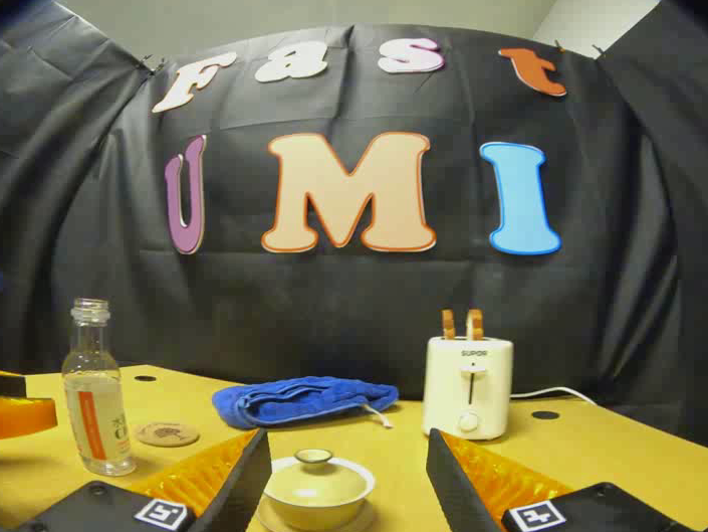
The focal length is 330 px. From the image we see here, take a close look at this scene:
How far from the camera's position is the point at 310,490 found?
0.165m

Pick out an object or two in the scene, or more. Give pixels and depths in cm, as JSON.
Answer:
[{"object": "lidded teacup", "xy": [317, 491], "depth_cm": 16.4}, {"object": "blue cloth", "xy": [301, 399], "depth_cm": 52.9}, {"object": "toaster", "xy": [467, 386], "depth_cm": 41.6}]

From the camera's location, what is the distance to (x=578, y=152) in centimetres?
67.7

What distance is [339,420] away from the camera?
519 mm

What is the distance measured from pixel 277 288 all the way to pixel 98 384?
1.714ft

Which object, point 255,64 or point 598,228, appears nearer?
point 598,228

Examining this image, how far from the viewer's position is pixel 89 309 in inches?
8.42

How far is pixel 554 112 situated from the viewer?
71.8 centimetres

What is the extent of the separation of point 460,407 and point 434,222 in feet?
1.484

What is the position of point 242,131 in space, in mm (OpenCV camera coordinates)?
(-302, -424, 784)

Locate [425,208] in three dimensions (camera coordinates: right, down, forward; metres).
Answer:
(0.161, -0.149, 0.713)

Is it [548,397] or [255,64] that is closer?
[548,397]

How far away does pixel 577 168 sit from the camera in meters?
0.666

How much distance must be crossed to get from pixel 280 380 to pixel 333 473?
1.707 feet

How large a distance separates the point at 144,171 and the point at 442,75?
3.082 feet

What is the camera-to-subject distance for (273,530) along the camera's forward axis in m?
0.160

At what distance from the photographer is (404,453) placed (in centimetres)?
37.7

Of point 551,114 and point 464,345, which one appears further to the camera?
point 551,114
